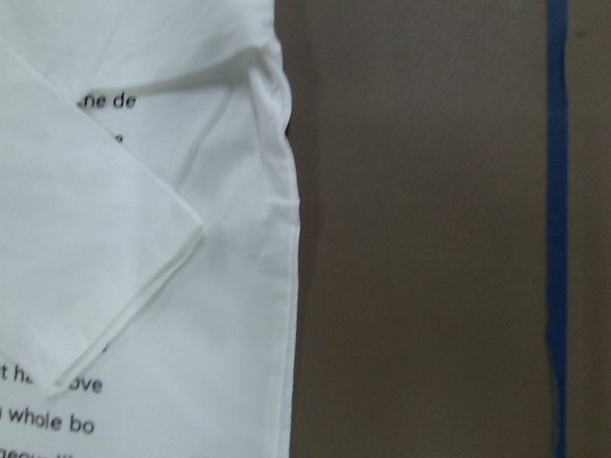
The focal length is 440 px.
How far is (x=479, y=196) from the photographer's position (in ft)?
0.723

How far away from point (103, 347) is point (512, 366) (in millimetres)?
209

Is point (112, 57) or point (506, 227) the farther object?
point (112, 57)

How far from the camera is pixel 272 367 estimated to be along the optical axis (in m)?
0.226

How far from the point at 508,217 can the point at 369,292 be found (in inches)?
3.07

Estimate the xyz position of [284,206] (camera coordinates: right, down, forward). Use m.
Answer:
(-0.012, -0.011, 0.224)

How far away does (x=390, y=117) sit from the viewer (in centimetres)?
22.8

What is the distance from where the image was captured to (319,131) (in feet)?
0.760

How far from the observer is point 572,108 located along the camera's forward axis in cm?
21.7

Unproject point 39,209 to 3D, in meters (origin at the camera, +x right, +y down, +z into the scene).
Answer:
(-0.147, -0.010, 0.243)

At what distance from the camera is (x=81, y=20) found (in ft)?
0.809

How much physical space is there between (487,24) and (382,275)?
0.138 m

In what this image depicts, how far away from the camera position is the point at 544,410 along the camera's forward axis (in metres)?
0.212

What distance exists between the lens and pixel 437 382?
0.716 feet

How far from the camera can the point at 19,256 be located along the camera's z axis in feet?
0.799

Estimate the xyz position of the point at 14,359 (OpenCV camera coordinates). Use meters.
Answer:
(-0.160, 0.072, 0.240)

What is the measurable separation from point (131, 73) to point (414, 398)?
0.226 m

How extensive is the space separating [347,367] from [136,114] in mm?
175

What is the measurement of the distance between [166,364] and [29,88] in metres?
0.173
